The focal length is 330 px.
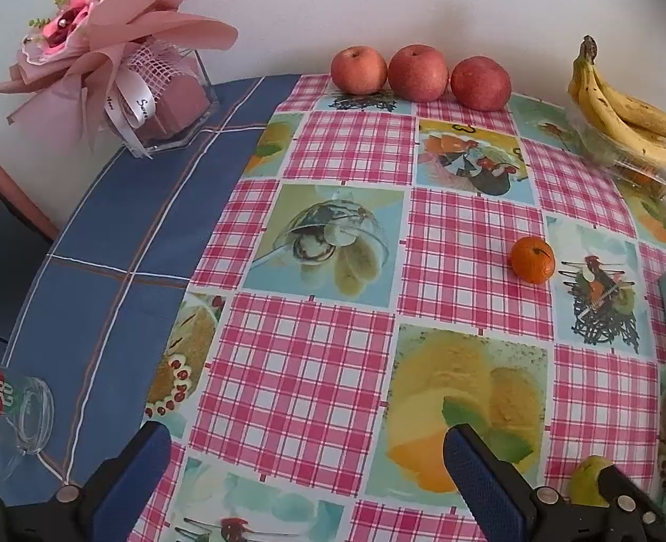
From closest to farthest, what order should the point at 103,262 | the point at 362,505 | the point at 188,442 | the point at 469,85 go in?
the point at 362,505 < the point at 188,442 < the point at 103,262 < the point at 469,85

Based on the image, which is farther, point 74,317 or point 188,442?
point 74,317

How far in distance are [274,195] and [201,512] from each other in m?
0.27

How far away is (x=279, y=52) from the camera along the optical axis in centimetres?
43.4

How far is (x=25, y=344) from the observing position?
10.39 inches

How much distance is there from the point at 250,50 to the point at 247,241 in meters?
0.38

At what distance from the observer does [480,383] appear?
0.633 feet

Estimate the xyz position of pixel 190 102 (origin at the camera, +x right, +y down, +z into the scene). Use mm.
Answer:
(-185, -240, 380)

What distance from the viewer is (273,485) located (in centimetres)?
17.3

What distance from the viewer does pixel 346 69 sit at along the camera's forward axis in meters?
0.36

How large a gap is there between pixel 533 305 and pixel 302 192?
0.722 feet

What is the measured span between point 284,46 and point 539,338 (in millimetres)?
505

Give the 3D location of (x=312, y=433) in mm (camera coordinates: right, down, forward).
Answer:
(-12, 102, 189)

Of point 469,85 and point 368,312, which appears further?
point 469,85

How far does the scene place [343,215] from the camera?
0.28 m

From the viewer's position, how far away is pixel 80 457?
0.616ft

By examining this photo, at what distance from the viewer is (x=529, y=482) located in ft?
0.50
